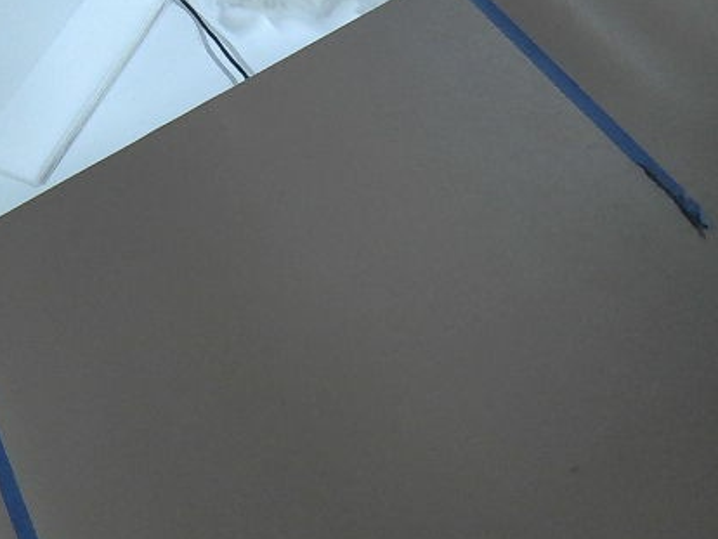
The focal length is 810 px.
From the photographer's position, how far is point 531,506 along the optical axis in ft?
1.29

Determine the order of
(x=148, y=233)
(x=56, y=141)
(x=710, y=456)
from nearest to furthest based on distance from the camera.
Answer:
(x=710, y=456), (x=148, y=233), (x=56, y=141)

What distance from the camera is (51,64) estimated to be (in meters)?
0.71

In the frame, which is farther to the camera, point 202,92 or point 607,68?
point 202,92

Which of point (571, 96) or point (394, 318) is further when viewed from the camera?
point (571, 96)

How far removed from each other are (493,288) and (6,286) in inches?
11.49

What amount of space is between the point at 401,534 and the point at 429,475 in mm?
32

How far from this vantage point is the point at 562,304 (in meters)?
0.44

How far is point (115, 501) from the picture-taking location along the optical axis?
0.42 m

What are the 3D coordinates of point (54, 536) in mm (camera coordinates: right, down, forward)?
(-159, 140, 410)

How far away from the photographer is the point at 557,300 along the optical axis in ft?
1.45

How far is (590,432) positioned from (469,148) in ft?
0.61

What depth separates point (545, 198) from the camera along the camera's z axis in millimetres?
474

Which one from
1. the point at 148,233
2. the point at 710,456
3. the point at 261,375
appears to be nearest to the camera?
the point at 710,456

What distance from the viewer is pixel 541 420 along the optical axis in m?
0.41

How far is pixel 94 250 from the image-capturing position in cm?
48.9

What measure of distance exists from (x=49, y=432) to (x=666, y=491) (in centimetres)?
32.3

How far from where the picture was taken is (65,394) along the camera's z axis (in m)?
0.45

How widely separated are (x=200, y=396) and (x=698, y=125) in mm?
327

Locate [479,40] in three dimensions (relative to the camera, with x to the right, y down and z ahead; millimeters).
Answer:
(78, -148, 532)

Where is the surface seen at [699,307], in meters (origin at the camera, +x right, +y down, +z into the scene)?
(0.179, 0.020, 0.433)

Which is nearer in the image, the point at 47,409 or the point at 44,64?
the point at 47,409
